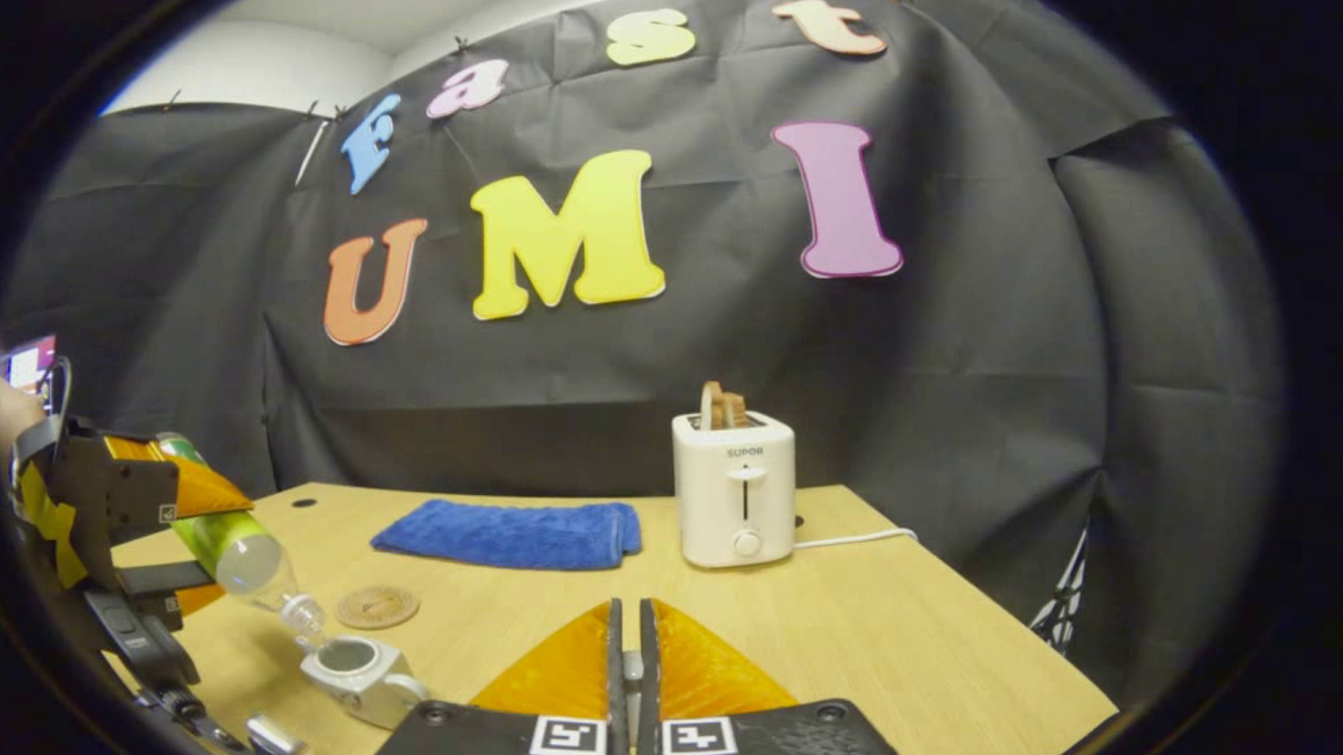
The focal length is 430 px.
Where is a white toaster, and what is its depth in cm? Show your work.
Location: (731, 462)
Edge pixels: (675, 490), (794, 487)
Apparent span = √((794 − 675)² + (490 − 487)²) = 119 px
Real span ≈ 12.5 cm
Distance from the camera = focal length × real span / apparent span = 430 × 12.5 / 119 = 45.2 cm
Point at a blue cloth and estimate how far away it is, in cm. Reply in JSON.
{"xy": [574, 539], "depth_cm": 51.0}
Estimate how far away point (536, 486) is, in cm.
73.3
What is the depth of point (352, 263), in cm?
81.1
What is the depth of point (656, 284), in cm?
63.8
